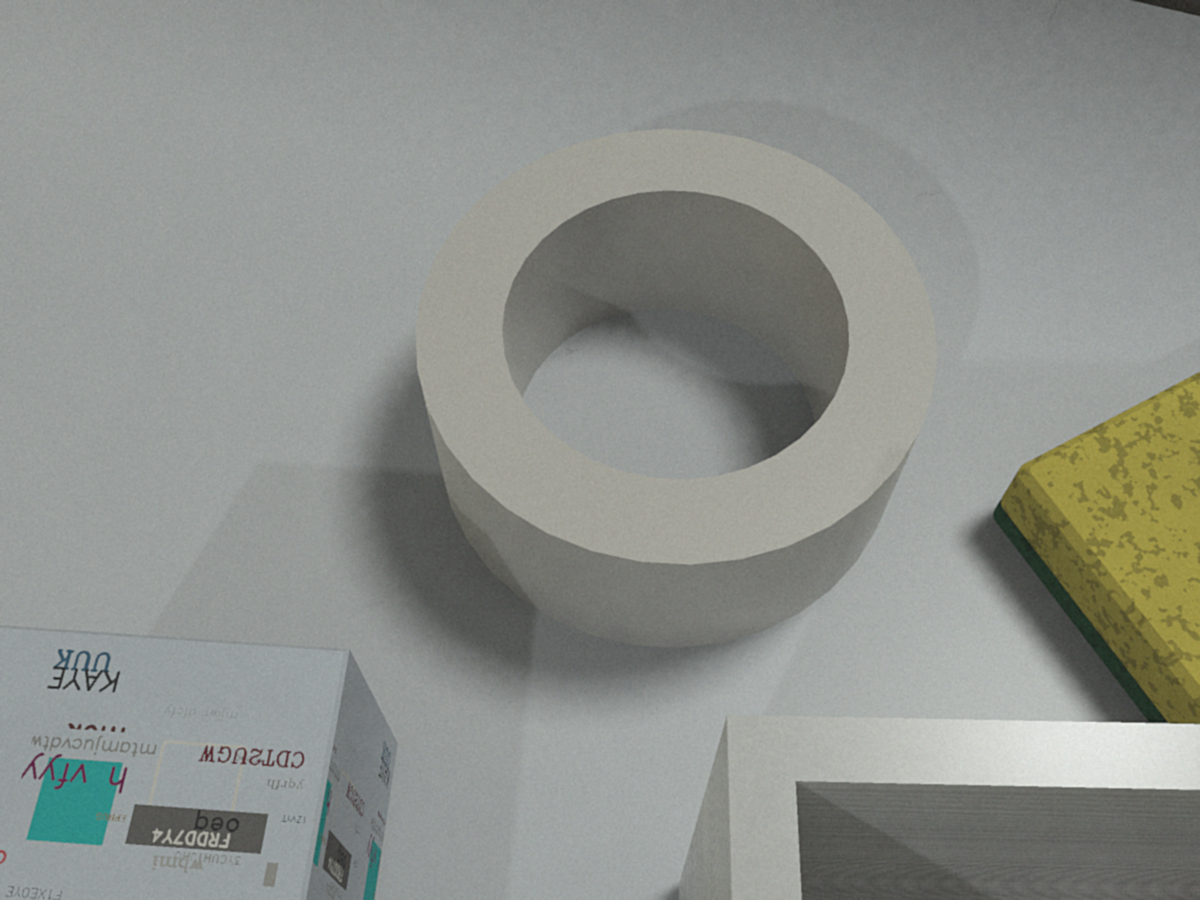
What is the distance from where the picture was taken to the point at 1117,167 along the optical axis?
0.363m

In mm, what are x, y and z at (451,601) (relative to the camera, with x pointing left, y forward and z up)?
(35, 300, -36)

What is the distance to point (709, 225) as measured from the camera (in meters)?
0.307

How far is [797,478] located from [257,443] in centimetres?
14.0

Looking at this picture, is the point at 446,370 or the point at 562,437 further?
the point at 562,437

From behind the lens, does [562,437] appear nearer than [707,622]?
No

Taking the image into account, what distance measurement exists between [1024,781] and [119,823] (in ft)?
0.479

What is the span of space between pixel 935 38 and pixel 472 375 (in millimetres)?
204

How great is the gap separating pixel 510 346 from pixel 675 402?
5.1 cm

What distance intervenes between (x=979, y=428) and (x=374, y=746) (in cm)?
16.9

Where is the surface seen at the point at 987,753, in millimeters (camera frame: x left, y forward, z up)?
(-49, 162, -38)

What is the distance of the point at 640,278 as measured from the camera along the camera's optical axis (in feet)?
1.073

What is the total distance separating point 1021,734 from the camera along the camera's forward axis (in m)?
0.163

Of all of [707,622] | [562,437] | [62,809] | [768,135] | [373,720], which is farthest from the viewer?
[768,135]

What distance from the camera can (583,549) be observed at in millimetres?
255

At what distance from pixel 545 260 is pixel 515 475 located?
6.2cm

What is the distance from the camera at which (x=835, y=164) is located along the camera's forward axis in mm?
364

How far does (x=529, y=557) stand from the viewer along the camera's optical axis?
274 millimetres

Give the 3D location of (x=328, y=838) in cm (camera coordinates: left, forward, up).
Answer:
(4.7, 22.2, -6.8)

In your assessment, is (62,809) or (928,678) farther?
(928,678)

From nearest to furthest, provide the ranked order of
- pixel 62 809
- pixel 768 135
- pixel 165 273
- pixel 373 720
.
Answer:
pixel 62 809
pixel 373 720
pixel 165 273
pixel 768 135

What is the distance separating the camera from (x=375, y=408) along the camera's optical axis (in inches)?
12.82

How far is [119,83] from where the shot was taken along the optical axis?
380 mm
